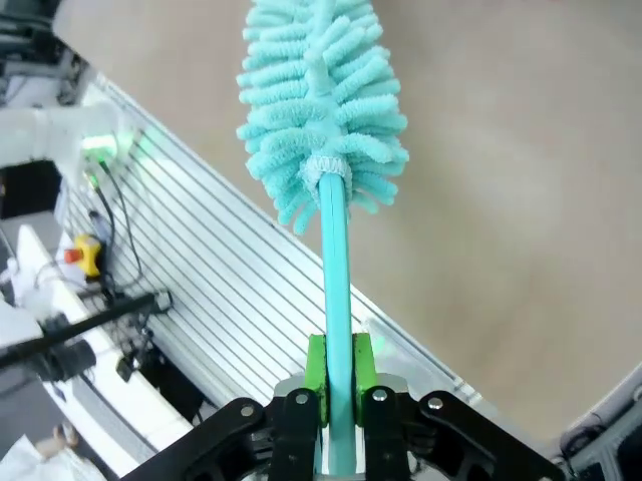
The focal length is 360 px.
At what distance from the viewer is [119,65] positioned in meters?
0.474

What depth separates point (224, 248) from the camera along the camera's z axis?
63.5 centimetres

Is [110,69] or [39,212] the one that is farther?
[39,212]

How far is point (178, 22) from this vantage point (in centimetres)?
42.1

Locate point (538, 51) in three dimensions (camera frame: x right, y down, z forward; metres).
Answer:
(0.222, -0.201, 0.281)

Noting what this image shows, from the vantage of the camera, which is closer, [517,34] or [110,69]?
[517,34]

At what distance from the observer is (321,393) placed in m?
0.110

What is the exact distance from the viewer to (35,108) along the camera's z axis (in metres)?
0.498

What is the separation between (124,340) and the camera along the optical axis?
70.6 cm

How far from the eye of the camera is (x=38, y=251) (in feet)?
2.438

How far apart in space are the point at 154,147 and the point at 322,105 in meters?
0.624

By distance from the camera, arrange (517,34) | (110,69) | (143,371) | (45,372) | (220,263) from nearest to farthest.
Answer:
(517,34) < (110,69) < (220,263) < (143,371) < (45,372)

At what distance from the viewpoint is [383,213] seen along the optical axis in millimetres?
380

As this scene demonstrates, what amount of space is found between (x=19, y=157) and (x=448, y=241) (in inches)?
28.26

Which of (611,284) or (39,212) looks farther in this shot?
(39,212)

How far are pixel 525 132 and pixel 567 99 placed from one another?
0.204 ft

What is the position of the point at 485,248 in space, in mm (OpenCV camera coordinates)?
(171, -1, 348)

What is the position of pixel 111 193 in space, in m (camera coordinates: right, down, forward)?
(-0.462, -0.122, 0.707)

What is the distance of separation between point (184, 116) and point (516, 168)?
0.414 meters

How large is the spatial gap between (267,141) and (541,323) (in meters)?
0.354

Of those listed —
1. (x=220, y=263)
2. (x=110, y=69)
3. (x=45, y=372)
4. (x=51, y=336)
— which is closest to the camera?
(x=51, y=336)

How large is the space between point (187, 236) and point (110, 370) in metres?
0.390

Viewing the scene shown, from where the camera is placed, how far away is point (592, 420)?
3.509 feet
